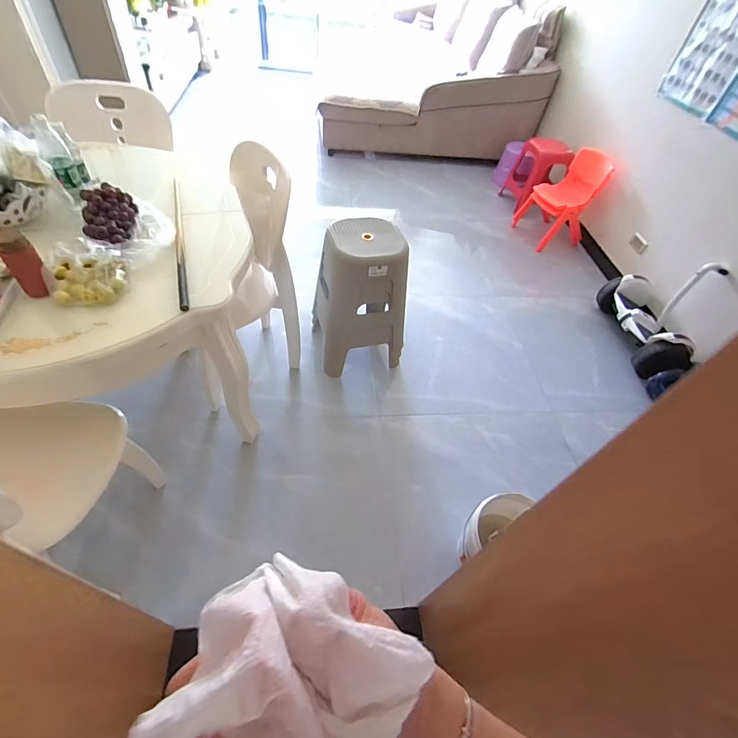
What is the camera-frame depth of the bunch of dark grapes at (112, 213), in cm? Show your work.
Edges: (108, 183), (108, 243)
Physical size parallel to the image plane ≈ 15.0 cm
Size in the image = 243 - 183 = 60 px
Focal length ≈ 400 px
Distance from the camera = focal length × physical size / size in the image = 400 × 15.0 / 60 = 100.0 cm
